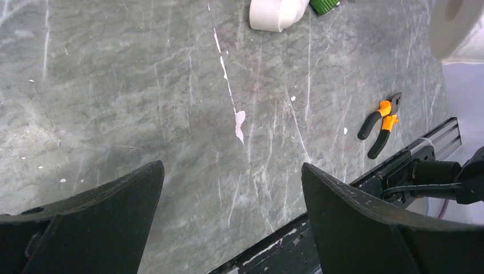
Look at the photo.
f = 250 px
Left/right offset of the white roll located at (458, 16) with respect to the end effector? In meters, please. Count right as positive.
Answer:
+0.227
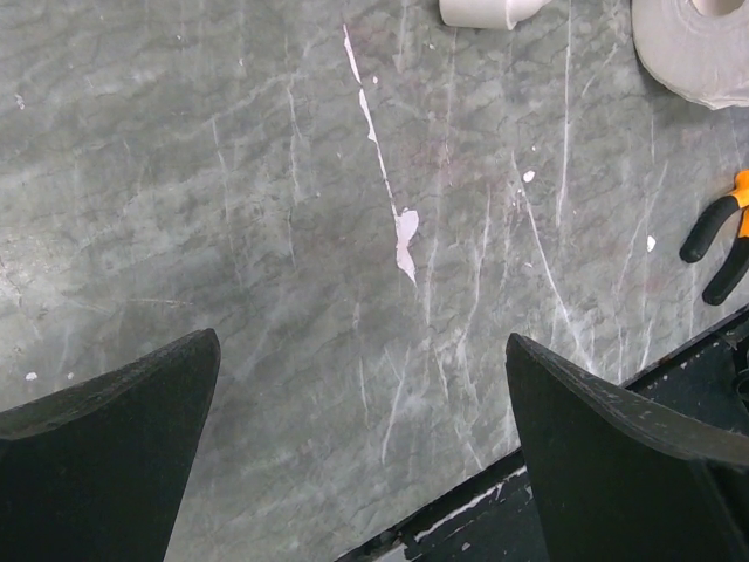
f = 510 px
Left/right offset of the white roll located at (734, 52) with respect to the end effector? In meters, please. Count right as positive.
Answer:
+0.192
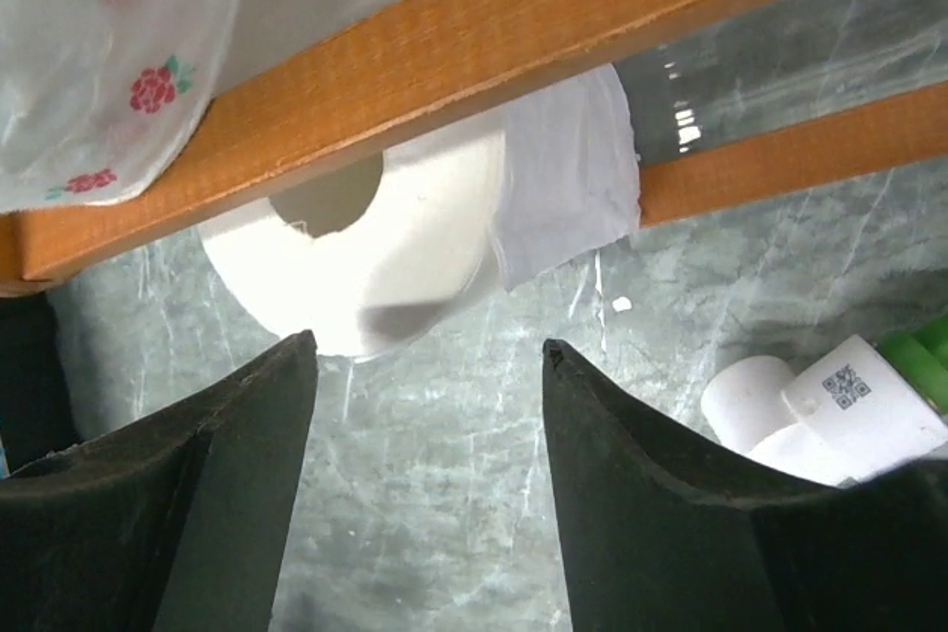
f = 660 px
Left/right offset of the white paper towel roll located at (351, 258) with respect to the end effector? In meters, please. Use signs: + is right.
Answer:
-0.018
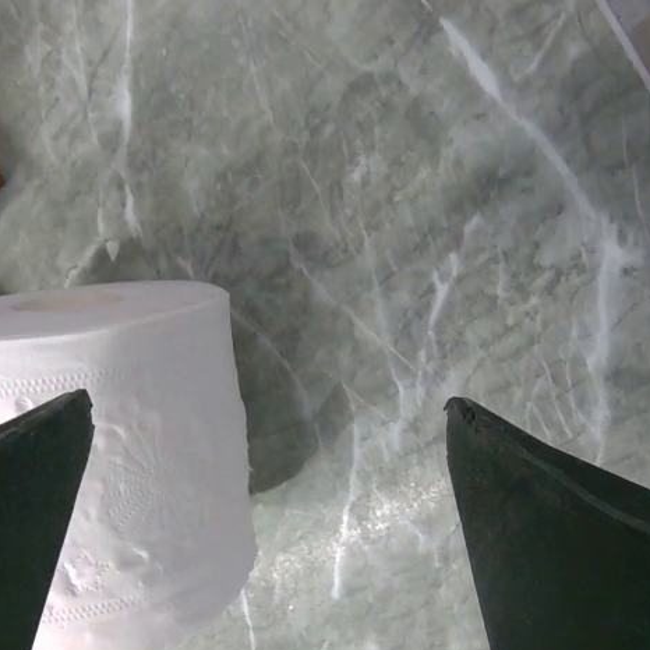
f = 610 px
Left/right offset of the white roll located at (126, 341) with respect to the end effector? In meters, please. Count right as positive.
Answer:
-0.037
